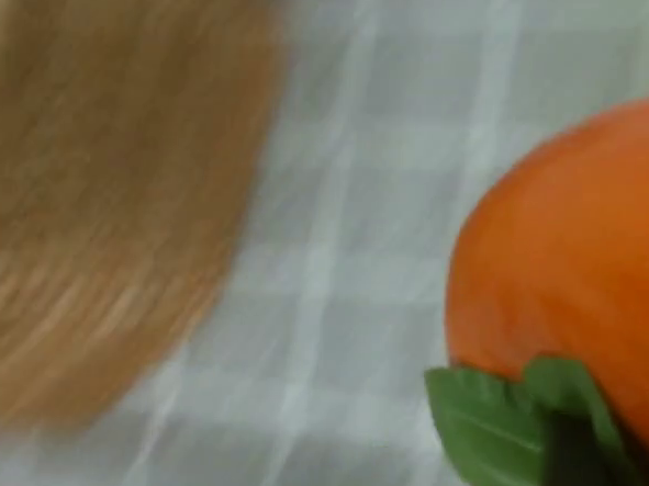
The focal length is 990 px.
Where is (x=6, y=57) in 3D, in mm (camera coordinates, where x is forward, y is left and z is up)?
(245, 74, 43)

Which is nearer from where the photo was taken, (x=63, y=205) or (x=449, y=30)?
(x=63, y=205)

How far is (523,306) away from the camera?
119 mm

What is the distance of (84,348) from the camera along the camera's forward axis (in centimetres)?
30.4

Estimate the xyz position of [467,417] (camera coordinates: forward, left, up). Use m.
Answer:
(0.125, -0.018, -0.022)

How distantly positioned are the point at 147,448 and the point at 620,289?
0.257 meters

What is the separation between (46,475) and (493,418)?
268 mm

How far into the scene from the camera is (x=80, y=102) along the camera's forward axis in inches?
10.51

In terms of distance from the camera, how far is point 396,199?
0.310 m

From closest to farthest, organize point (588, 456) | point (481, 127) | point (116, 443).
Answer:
point (588, 456) → point (481, 127) → point (116, 443)

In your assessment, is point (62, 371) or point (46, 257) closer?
point (46, 257)

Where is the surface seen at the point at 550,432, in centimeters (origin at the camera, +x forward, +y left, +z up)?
(10.8, -2.5, -2.1)

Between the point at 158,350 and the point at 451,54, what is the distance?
0.134m

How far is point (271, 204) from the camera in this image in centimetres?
33.3

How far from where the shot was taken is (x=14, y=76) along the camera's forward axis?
248 mm

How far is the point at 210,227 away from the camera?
32.3 cm

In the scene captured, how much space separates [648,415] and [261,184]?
0.800ft

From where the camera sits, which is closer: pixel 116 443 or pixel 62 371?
pixel 62 371

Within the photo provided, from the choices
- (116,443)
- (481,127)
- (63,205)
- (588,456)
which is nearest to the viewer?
(588,456)

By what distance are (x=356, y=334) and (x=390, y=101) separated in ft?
0.246

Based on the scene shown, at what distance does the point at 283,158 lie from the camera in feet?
1.096

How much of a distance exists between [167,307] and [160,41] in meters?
0.084

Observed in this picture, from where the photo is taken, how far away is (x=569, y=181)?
4.67 inches
